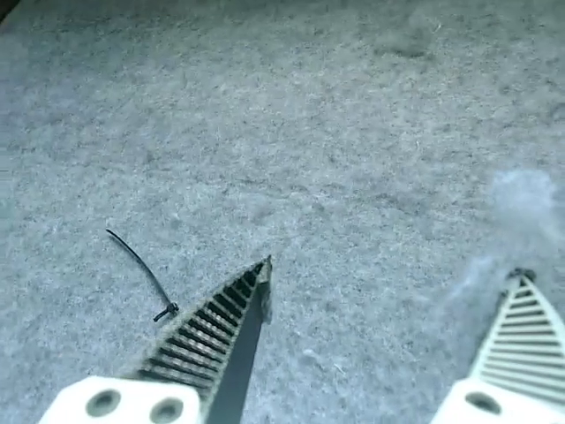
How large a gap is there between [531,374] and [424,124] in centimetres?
18.6

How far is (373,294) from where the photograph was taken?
0.199 meters

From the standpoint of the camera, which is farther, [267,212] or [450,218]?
[267,212]

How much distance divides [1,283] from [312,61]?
258 millimetres

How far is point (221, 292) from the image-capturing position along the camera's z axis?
111mm

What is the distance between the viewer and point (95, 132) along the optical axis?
1.010 ft

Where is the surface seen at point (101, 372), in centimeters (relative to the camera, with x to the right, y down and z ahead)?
(-9.6, 8.6, 21.3)

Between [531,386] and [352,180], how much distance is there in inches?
6.54

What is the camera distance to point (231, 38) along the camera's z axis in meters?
0.325

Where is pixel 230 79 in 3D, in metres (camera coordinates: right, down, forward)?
(-0.039, -0.100, 0.302)

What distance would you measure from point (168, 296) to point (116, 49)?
0.246 metres

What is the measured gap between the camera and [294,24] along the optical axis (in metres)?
0.315

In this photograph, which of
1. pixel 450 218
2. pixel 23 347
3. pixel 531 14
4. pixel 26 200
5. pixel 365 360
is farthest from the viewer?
pixel 26 200

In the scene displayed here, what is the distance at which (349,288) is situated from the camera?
203mm

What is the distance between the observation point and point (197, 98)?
0.300 metres

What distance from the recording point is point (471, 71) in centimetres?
25.1

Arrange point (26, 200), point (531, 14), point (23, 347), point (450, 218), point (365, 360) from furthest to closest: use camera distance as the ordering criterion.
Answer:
point (26, 200), point (531, 14), point (23, 347), point (450, 218), point (365, 360)

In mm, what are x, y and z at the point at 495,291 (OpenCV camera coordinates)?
(99, 37, 186)

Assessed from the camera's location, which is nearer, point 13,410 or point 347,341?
point 347,341

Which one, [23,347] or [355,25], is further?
[355,25]

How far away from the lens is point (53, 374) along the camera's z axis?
21.9cm

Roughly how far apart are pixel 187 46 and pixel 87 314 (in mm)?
224

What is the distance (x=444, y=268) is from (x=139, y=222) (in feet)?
0.599
